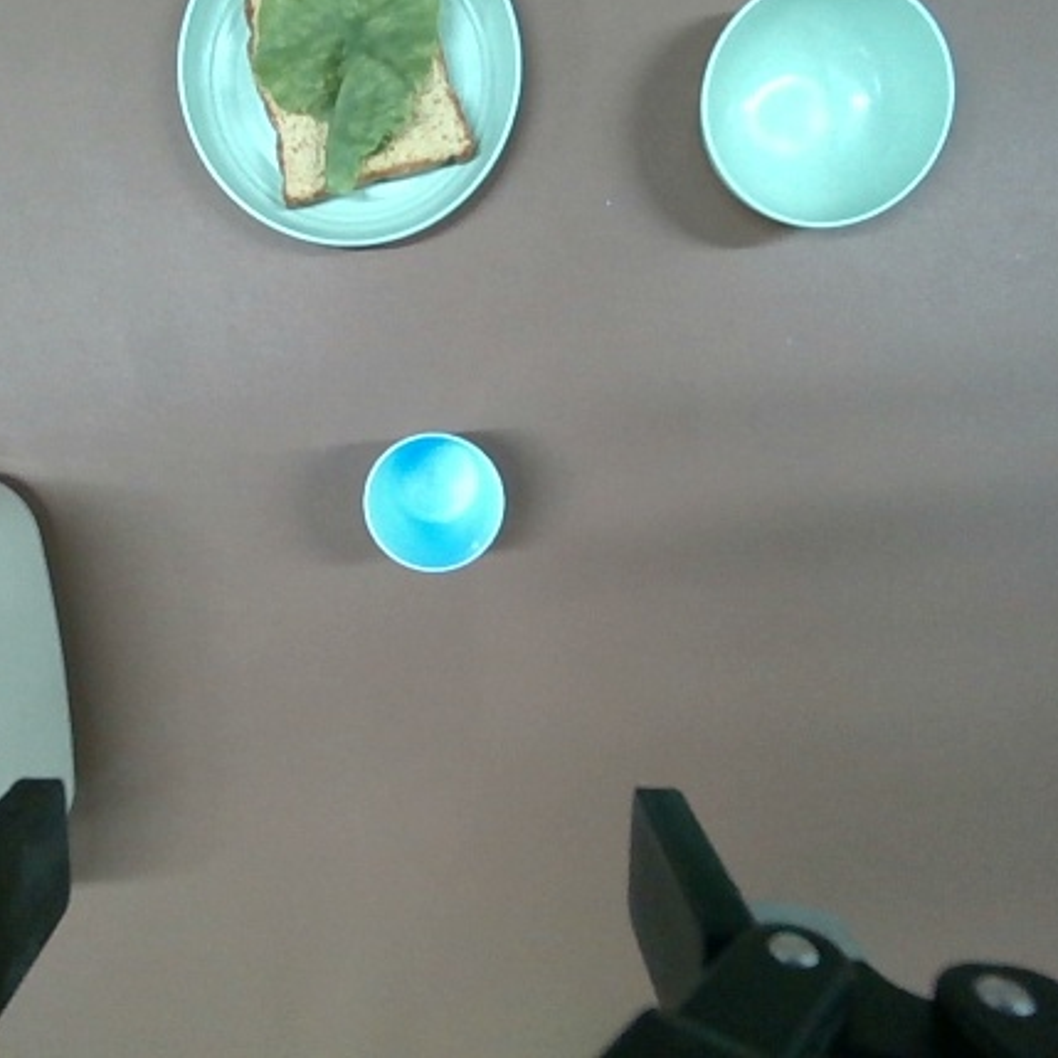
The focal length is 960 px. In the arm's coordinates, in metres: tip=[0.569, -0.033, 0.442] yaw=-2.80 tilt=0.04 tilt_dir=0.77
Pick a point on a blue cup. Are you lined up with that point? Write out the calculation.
Blue cup: at (435, 489)
Going straight down, the gripper lands at: (424, 503)
Error right in the image ≈ 0.006 m
Error up in the image ≈ 0.008 m
Image right, in the arm's axes = (cos(yaw), sin(yaw)) = (cos(-2.80), sin(-2.80)) = (-0.942, -0.335)
Image up, in the arm's axes = (-sin(yaw), cos(yaw)) = (0.335, -0.942)
Move = error right * image right + error up * image up = 0.006 * (-0.942, -0.335) + 0.008 * (0.335, -0.942) = (-0.003, -0.010) m
New position = tip + move = (0.569, -0.033) + (-0.003, -0.010) = (0.566, -0.043) m
Distance to move = sqrt((-0.003)^2 + (-0.010)^2) = 0.010 m
Lined up (within 0.02 m)? 0.010 < 0.02, so yes
